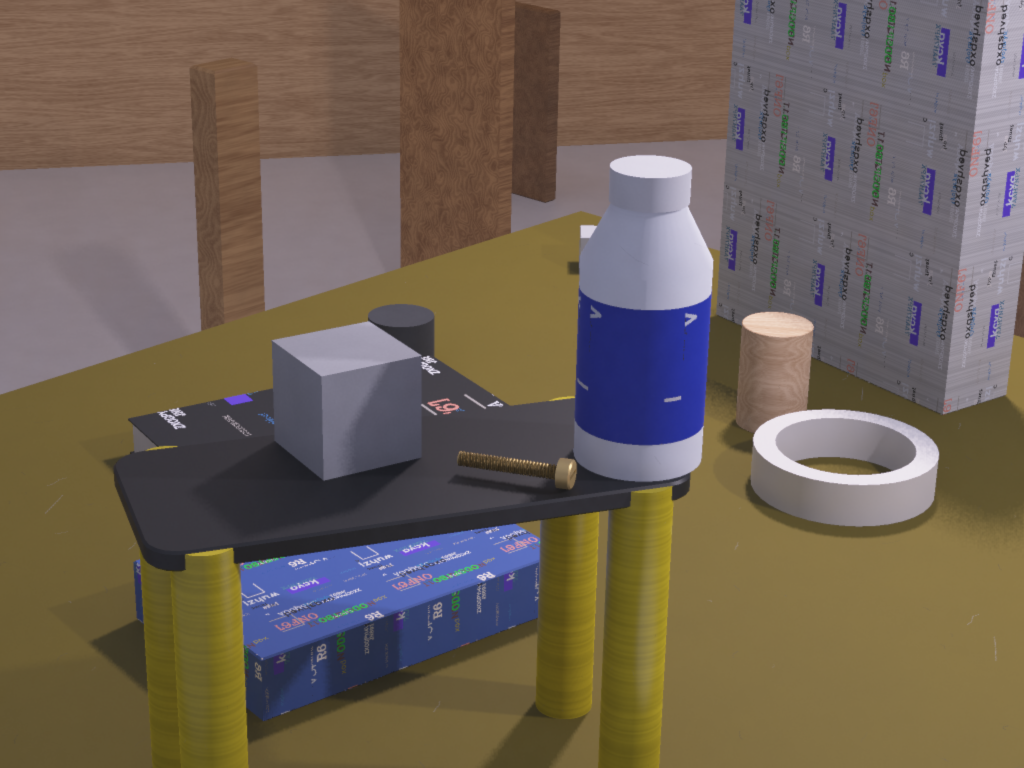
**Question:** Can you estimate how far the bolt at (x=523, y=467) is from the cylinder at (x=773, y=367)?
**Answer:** 41.3 centimeters

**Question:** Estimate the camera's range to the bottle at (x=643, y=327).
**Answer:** 71.9 centimeters

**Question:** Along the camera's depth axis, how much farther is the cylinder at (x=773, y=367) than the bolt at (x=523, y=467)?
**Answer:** 38.4 centimeters

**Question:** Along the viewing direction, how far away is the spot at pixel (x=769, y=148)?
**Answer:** 124.5 centimeters

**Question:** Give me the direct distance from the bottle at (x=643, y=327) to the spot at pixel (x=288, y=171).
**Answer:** 377.9 centimeters

